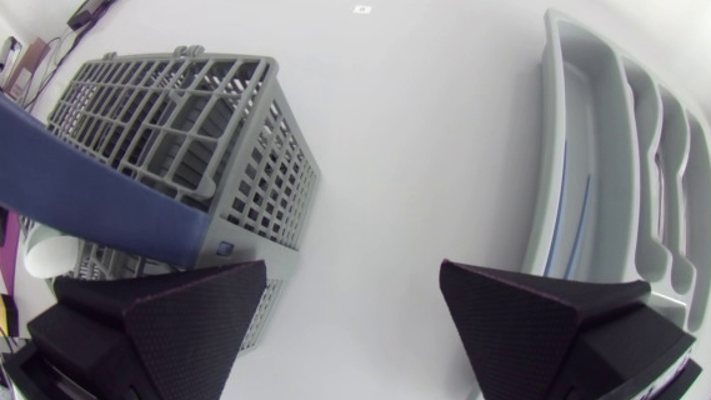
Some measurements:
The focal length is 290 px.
Of point (333, 163) and point (331, 368), which lies nearer to the camera? point (331, 368)
Of point (220, 195) and point (319, 151), which lies nearer to the camera? point (220, 195)
Of point (233, 379) and point (489, 10), which lies nearer to the camera? point (233, 379)
how far away is point (380, 94) from the camera in this shot
I need it in cm. Round it. 23
how far is it point (333, 163) to point (380, 94)
I need it in cm. Round it. 7
